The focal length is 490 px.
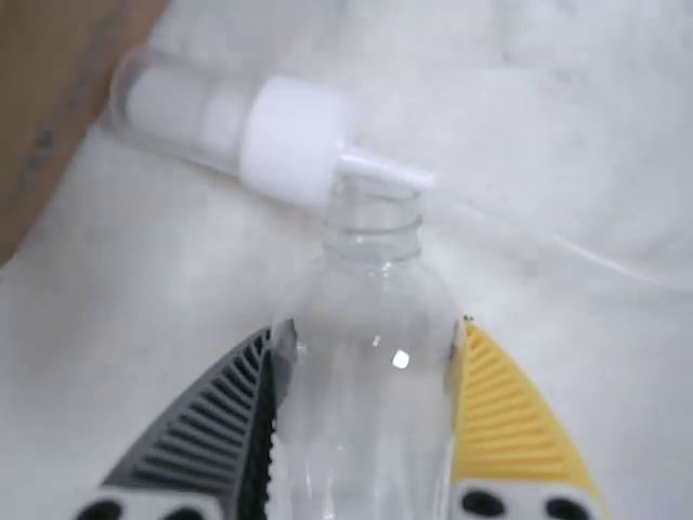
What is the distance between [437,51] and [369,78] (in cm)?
1.6

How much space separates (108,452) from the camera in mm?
168

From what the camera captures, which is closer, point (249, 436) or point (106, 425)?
point (249, 436)

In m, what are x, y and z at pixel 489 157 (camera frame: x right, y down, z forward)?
(0.035, -0.026, 0.121)

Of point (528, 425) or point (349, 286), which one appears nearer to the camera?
point (528, 425)

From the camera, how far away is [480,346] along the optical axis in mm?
126

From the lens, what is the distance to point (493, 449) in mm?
95

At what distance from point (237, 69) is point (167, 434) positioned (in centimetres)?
8.0

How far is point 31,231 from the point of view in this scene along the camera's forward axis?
5.20 inches

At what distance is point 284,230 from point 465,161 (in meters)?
0.050

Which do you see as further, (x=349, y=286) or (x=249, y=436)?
(x=349, y=286)

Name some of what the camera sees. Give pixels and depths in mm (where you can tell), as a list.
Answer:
- counter [563,98]: 115 mm
- clear bottle [368,434]

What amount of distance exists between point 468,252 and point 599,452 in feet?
0.291

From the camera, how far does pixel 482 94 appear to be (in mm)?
115

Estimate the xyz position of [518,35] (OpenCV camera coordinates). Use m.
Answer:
(0.038, -0.051, 0.109)

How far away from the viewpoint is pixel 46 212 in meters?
0.130

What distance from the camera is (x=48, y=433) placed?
0.539 feet

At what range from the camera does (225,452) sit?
9.5 centimetres
